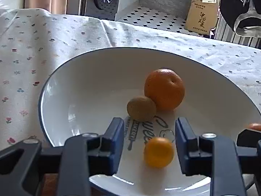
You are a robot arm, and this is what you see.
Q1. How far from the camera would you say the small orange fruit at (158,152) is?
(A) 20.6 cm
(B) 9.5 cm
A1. A

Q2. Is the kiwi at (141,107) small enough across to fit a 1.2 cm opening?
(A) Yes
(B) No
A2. B

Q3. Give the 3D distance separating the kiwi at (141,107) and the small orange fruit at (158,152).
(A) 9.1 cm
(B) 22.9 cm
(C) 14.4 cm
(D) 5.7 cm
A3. D

